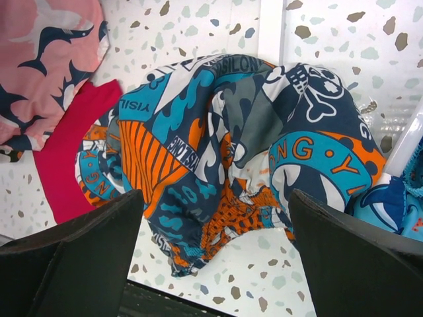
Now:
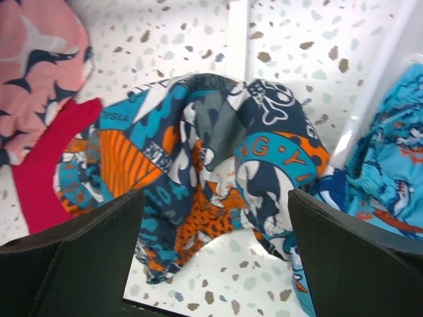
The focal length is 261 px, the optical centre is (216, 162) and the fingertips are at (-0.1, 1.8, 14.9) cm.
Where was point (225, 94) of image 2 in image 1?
[260, 82]
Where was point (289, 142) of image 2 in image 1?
[338, 145]
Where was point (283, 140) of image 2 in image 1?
[331, 142]
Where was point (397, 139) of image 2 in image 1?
out of view
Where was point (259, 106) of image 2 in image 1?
[300, 97]
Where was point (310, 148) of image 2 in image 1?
[363, 153]
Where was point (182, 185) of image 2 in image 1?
[209, 183]
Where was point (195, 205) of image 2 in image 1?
[222, 201]
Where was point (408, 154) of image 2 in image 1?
out of view
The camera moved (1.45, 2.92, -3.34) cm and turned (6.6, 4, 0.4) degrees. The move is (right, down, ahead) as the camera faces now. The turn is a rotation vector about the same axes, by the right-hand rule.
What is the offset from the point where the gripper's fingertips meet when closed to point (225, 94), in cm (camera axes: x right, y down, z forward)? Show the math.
In image 1: (260, 82)
Lens distortion: small
Without the rotation = (260, 82) rotated by (-6.6, -4, -0.4) degrees = (240, 114)
Disparity in y = 114 - 94 = 20 px
Pixels from centre = 114 - 162 = -48 px
Depth = (focal length × move down - pixels from centre × move ahead) / disparity = (261 × 2.92 - (-48) × (-3.34)) / 20 = (762.12 - 160.32) / 20 = 601.8 / 20 = 30.1 cm
Right of the camera = (x - centre x) × depth / focal length = (225 - 216) × 30.1 / 261 = 1.0 cm
Down from the camera = (y - centre y) × depth / focal length = (94 - 162) × 30.1 / 261 = -7.8 cm
From the fingertips = (right, down, depth) - fingertips = (1.0, -7.8, 30.1) - (-0.1, 1.8, 14.9) = (1.1, -9.6, 15.2) cm
Between the fingers? no
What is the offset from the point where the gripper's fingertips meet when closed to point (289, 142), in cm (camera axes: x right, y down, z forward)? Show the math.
In image 1: (338, 145)
Lens distortion: small
Without the rotation = (338, 145) rotated by (-6.6, -4, -0.4) degrees = (316, 174)
Disparity in y = 174 - 142 = 32 px
Pixels from centre = 174 - 162 = 12 px
Depth = (focal length × move down - pixels from centre × move ahead) / disparity = (261 × 2.92 - 12 × (-3.34)) / 32 = (762.12 - (-40.08)) / 32 = 802.2 / 32 = 25.1 cm
Right of the camera = (x - centre x) × depth / focal length = (289 - 216) × 25.1 / 261 = 7.0 cm
Down from the camera = (y - centre y) × depth / focal length = (142 - 162) × 25.1 / 261 = -1.9 cm
From the fingertips = (right, down, depth) - fingertips = (7.0, -1.9, 25.1) - (-0.1, 1.8, 14.9) = (7.1, -3.7, 10.2) cm
Between the fingers? no
